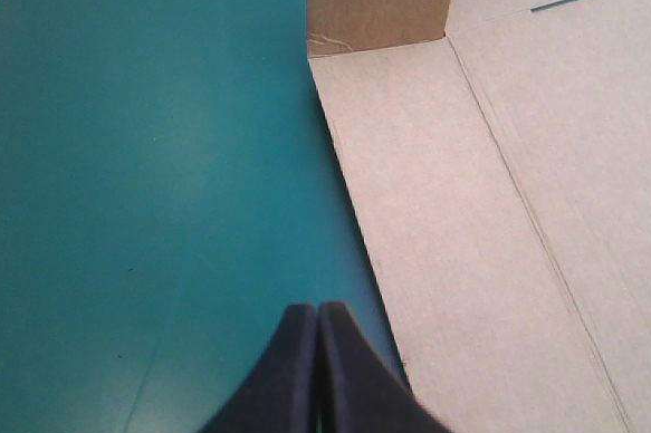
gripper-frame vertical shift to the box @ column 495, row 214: down by 4.0 cm
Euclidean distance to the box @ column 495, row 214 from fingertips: 19.9 cm
